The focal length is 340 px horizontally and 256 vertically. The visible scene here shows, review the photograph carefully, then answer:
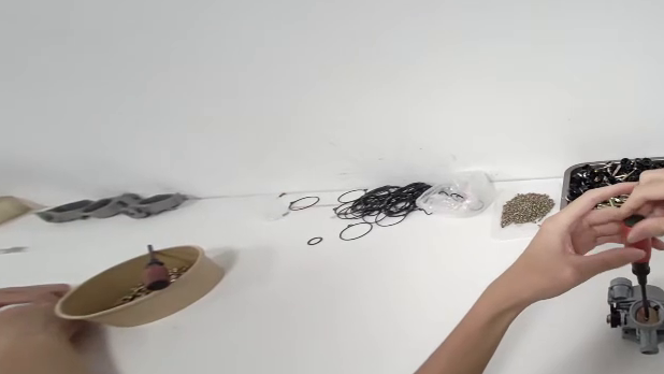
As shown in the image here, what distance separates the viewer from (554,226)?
0.746ft

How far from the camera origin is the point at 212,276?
0.808 metres

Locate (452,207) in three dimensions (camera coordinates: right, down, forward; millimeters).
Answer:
(168, 52, 660)

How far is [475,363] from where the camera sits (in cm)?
26.3

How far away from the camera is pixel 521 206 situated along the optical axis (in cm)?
59.8

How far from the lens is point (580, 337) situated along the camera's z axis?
1.098 ft

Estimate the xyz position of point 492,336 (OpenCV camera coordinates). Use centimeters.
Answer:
(9.4, 15.0, 25.6)

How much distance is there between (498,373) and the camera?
0.370 m

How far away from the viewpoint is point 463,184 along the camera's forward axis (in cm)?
68.8

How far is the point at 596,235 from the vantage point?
0.788ft

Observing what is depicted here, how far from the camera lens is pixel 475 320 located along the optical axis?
26.1cm
